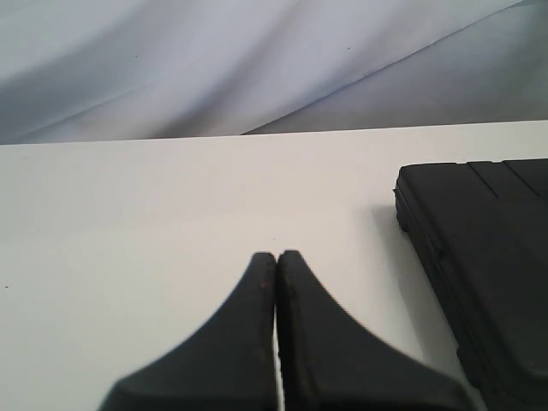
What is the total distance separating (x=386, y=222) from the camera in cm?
46.7

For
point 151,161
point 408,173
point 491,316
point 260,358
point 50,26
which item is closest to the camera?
point 260,358

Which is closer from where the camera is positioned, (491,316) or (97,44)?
(491,316)

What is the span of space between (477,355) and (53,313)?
1.130ft

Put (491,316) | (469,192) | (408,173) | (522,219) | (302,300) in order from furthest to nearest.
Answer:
(408,173) → (469,192) → (522,219) → (491,316) → (302,300)

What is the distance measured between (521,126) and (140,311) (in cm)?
61.6

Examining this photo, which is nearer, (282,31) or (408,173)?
(408,173)

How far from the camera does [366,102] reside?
943mm

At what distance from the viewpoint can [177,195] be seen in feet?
1.767

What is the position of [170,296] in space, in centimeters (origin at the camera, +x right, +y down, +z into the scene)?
(-9.3, 10.1, 38.9)

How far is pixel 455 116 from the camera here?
965 mm

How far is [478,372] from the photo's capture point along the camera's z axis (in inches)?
11.17

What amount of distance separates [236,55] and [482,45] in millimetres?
516

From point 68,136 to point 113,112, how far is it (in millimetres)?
123

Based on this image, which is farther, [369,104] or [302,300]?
[369,104]

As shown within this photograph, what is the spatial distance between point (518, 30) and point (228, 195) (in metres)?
0.750

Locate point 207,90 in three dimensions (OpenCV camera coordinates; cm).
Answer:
(-14.0, -20.8, 91.0)

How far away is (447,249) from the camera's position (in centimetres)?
34.0

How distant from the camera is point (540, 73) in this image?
0.931 meters

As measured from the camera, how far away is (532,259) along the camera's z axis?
0.318 m

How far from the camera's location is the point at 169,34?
0.851m

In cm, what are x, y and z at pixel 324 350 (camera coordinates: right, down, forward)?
(0.8, 2.6, 6.8)

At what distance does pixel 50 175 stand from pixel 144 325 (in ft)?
1.132
